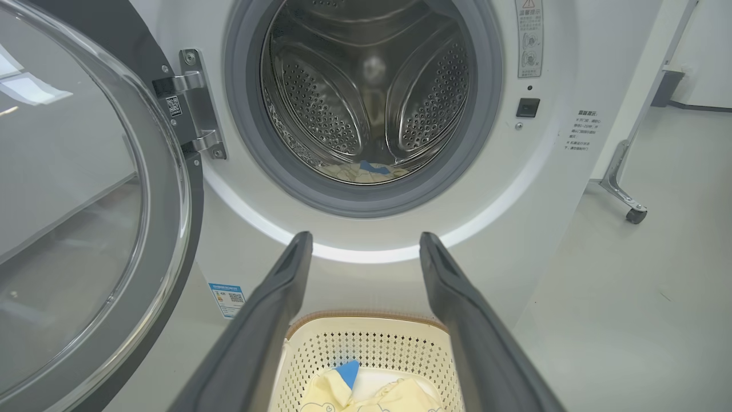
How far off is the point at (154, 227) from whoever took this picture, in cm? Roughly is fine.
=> About 28 cm.
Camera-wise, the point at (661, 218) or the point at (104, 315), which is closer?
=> The point at (104, 315).
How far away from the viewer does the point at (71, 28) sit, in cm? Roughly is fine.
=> About 20 cm.
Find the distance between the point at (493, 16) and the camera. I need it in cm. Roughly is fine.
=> About 28 cm.
